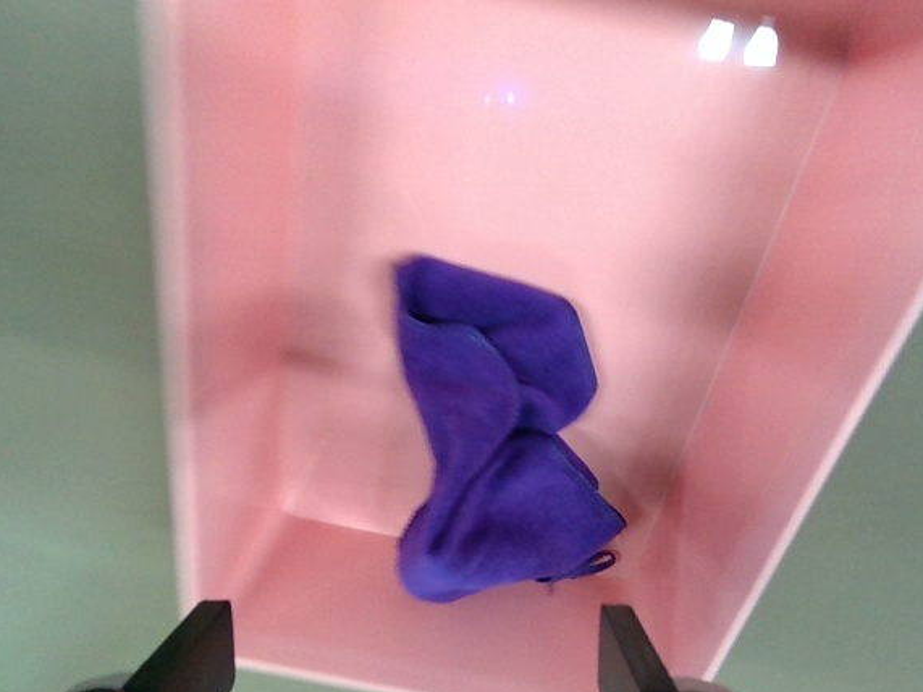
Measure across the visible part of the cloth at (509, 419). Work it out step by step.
Actual size: about 15.4 cm
Opposite edges: (508, 281), (512, 584)
Size in the image = sqrt((512 - 508)^2 + (584 - 281)^2) = 303 px
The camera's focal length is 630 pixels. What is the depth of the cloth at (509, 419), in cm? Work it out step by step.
Depth = focal length * actual size / size in the image = 630 * 15.4 / 303 = 32.0 cm
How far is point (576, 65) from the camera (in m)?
0.256
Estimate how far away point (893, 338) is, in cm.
19.6
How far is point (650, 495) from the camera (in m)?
0.356
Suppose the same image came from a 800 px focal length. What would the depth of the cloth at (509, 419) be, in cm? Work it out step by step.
Depth = focal length * actual size / size in the image = 800 * 15.4 / 303 = 40.7 cm
